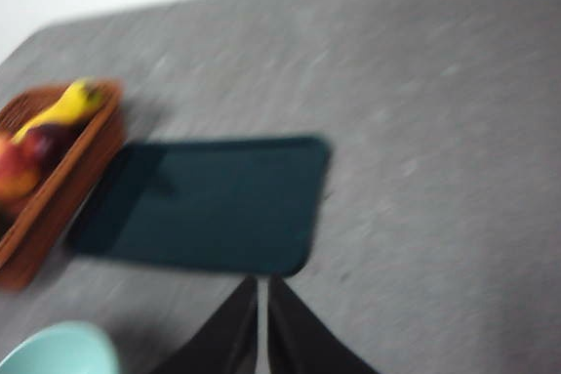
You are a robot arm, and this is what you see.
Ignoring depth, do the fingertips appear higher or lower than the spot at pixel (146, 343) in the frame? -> higher
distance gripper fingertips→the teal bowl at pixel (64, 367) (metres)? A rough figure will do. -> 0.29 meters
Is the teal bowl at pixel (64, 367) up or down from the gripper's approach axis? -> down
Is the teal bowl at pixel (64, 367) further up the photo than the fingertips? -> no
